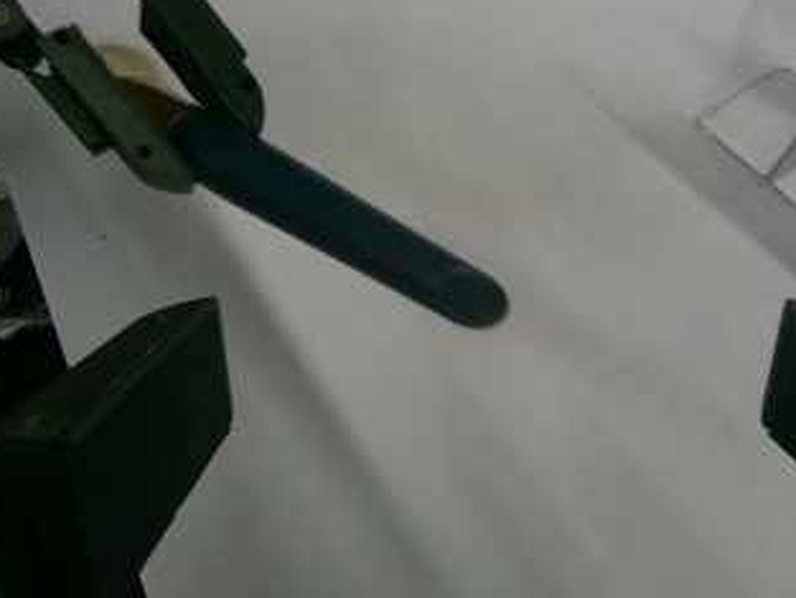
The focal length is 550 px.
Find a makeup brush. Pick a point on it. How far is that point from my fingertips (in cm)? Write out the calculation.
Where the fingertips would meet: at (485, 324), depth ~ 11.2 cm
Makeup brush: at (245, 171), depth ~ 13.1 cm
Ahead = object depth - fingertip depth = 13.1 - 11.2 = 1.9 cm
Right of the fingertips ~ -5.5 cm
Down from the fingertips ~ -3.5 cm
Distance = sqrt(ahead**2 + right**2 + down**2) = sqrt(1.9**2 + (-5.5)**2 + (-3.5)**2) = 6.8 cm
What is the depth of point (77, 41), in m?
0.116
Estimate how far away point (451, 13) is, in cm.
28.9
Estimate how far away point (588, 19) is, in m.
0.280
